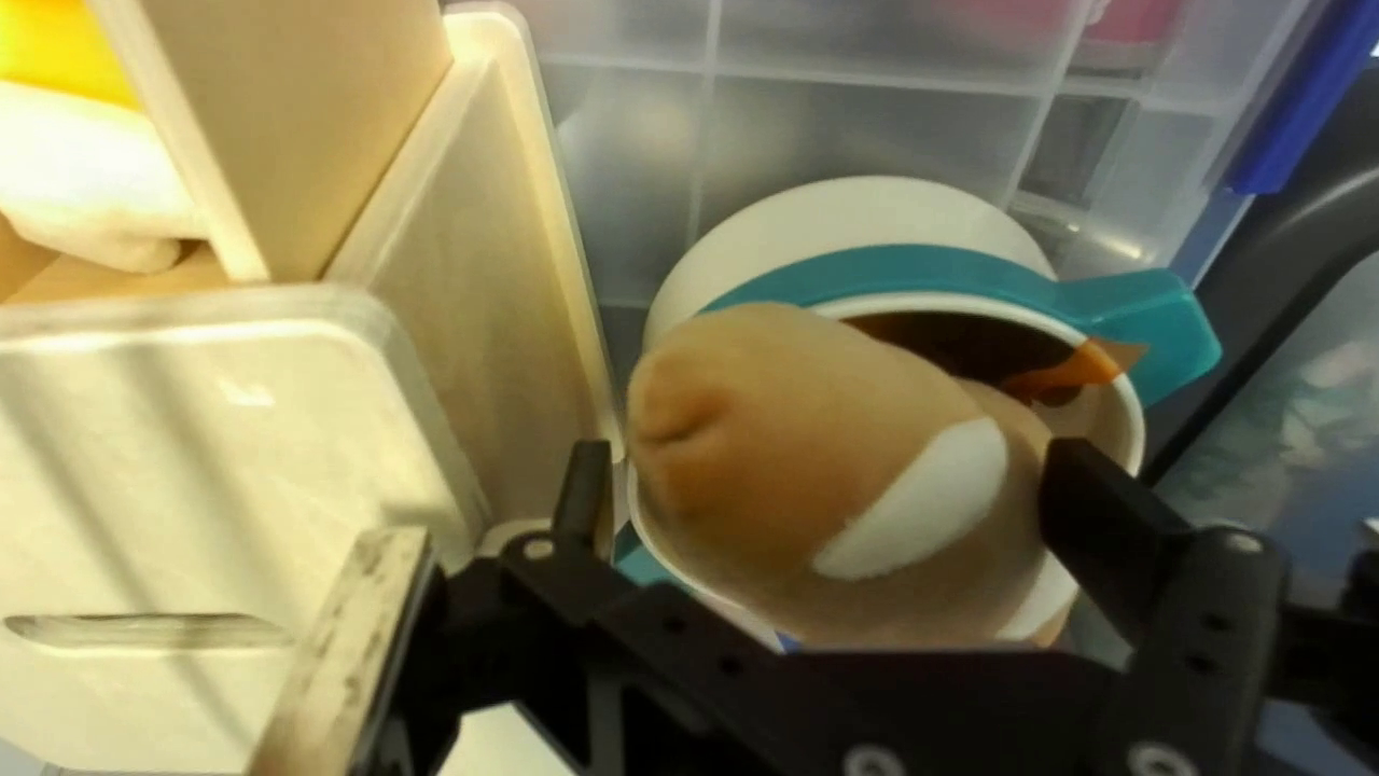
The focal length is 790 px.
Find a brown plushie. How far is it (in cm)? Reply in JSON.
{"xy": [840, 465], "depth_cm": 13.8}
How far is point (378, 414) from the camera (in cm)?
10.7
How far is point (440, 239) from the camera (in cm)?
13.8
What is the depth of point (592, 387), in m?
0.241
